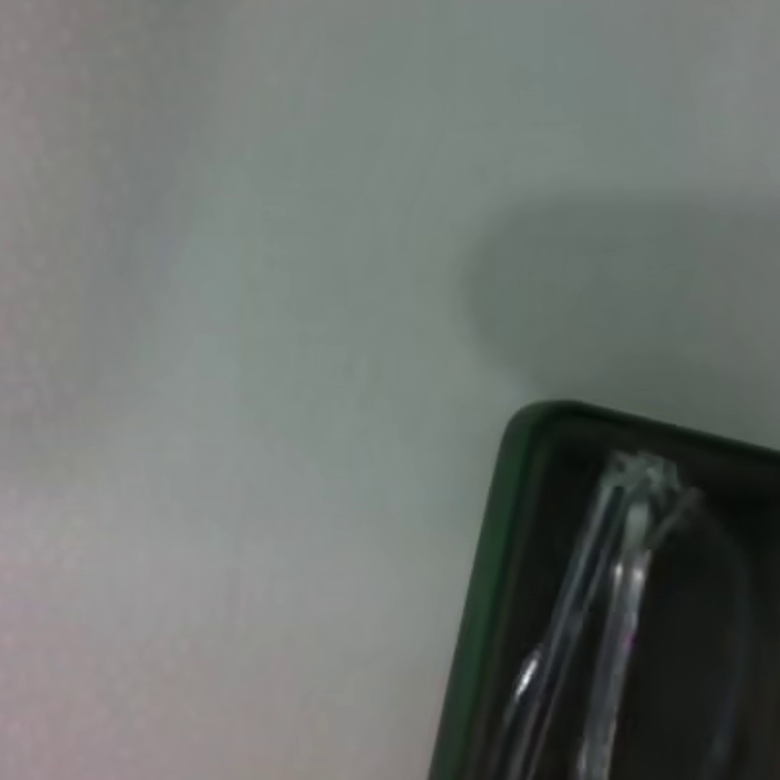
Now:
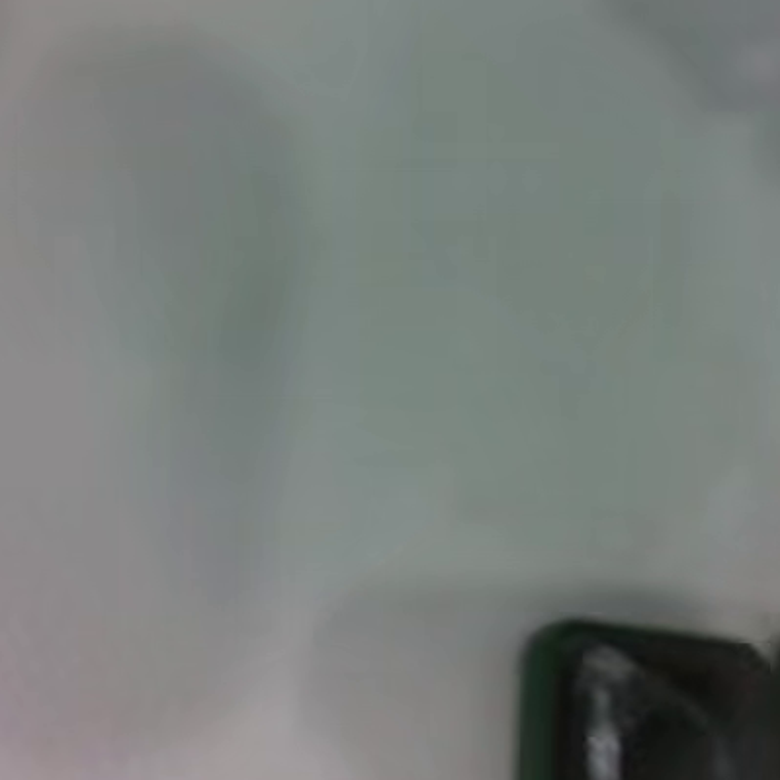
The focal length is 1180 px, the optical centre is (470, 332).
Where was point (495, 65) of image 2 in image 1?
out of view
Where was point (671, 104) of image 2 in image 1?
out of view
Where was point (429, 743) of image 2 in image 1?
[352, 559]
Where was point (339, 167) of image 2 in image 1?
out of view
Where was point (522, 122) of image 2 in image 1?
out of view
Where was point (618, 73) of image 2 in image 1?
out of view
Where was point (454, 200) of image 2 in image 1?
out of view
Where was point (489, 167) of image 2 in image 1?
out of view
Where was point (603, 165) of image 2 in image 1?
out of view
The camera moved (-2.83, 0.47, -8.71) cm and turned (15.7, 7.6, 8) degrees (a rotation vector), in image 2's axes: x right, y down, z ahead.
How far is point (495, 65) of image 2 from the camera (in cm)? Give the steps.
In image 1: out of view, so can't triangulate
Depth ~ 34.2 cm
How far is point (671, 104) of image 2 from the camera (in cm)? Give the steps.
In image 1: out of view, so can't triangulate
Depth ~ 36.2 cm
